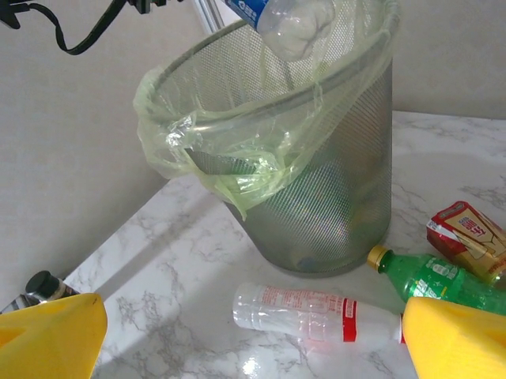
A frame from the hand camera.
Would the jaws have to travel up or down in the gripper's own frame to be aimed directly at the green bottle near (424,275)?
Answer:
The gripper should go down.
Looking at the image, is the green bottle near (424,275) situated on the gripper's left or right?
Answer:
Looks like right.
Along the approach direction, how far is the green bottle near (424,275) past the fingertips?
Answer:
Around 18.8 centimeters to go.
